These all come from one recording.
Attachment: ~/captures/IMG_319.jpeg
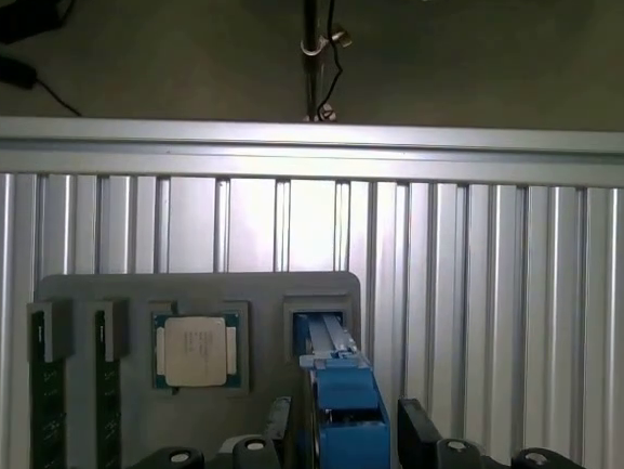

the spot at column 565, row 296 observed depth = 28 centimetres.
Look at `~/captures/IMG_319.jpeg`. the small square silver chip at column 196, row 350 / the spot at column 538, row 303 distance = 22 centimetres.
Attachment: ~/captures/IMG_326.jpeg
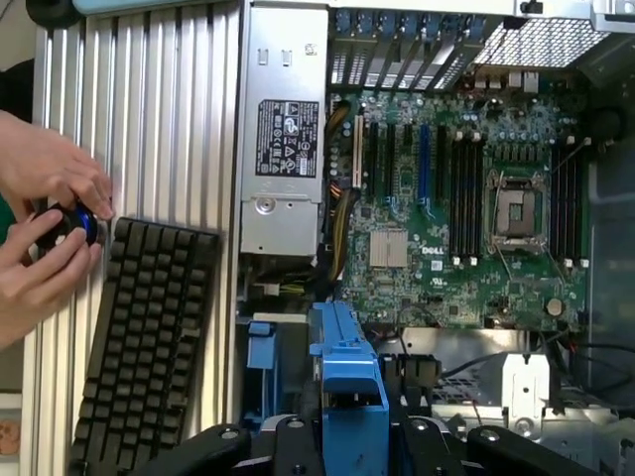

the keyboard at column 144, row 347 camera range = 46 centimetres.
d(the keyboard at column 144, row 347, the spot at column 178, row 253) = 12 centimetres.
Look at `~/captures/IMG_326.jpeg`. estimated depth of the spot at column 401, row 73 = 44 centimetres.
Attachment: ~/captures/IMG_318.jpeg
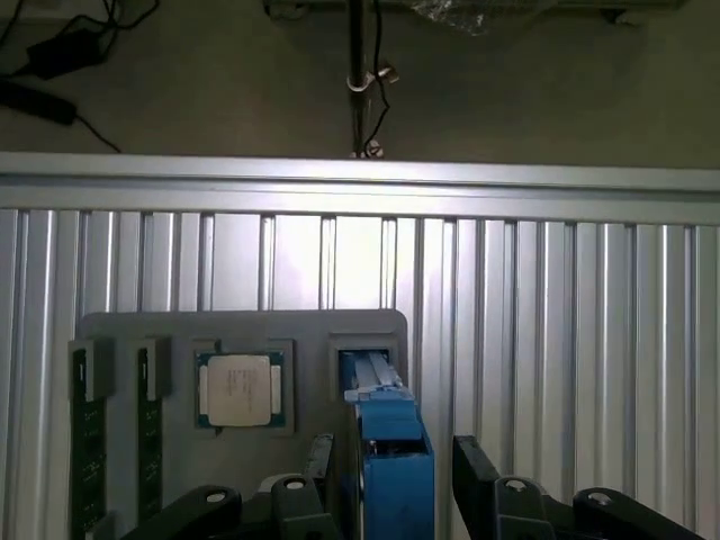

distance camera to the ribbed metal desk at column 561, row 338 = 29 centimetres.
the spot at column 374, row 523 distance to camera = 12 centimetres.
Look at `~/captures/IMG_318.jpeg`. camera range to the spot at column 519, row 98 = 113 centimetres.
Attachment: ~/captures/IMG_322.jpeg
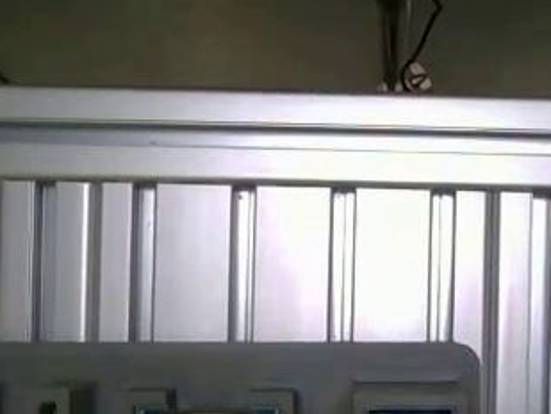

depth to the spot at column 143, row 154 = 29 centimetres.
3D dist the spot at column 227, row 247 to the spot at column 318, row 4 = 95 centimetres.
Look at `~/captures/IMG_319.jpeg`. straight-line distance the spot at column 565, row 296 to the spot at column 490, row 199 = 8 centimetres.
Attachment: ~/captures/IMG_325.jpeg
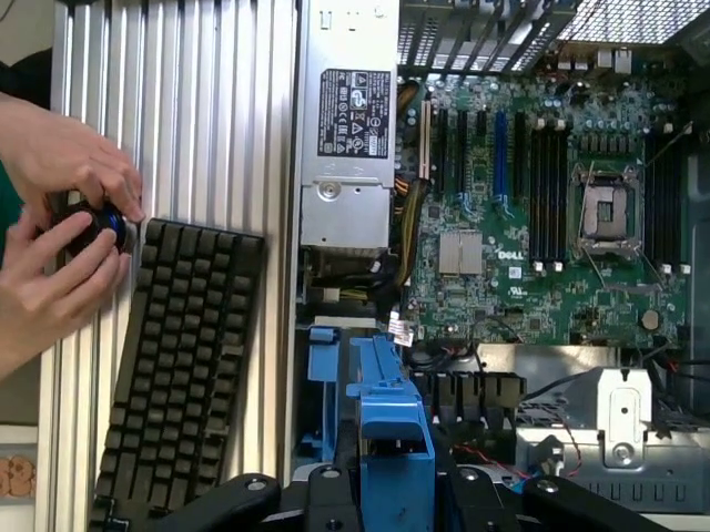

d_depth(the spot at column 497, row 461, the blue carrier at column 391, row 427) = 27 centimetres.
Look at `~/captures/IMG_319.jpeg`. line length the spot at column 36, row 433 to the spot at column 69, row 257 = 11 centimetres.
